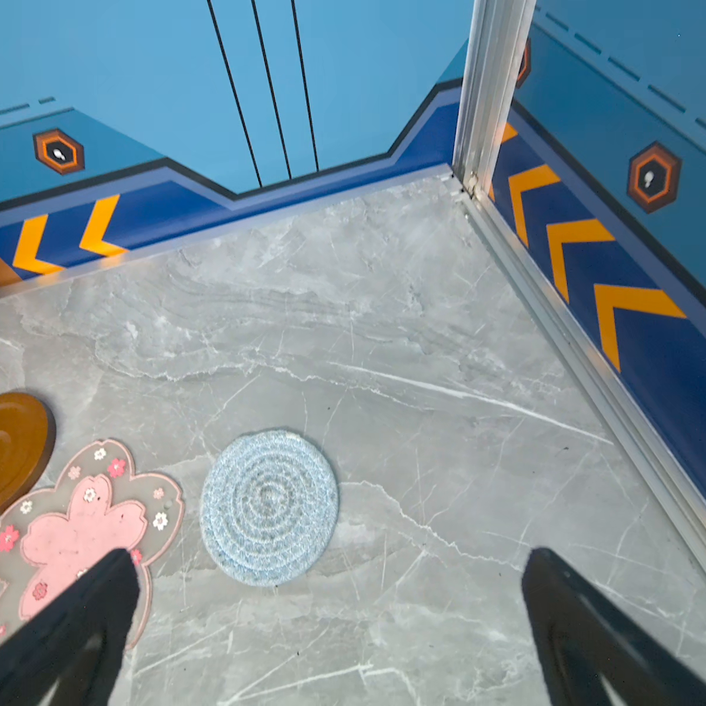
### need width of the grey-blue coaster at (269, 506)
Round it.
About 11 cm, judging by the image.

